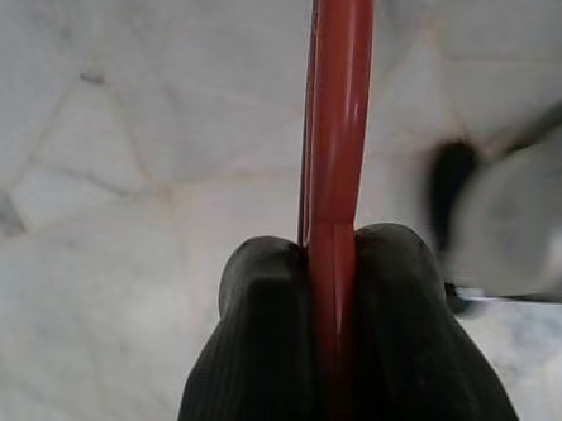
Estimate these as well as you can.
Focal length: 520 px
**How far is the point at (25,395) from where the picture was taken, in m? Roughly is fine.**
0.77

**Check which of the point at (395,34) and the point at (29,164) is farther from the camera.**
point at (29,164)

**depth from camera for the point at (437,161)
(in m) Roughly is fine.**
0.58

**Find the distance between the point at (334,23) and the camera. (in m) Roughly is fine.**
0.08

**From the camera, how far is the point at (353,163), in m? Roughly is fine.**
0.08

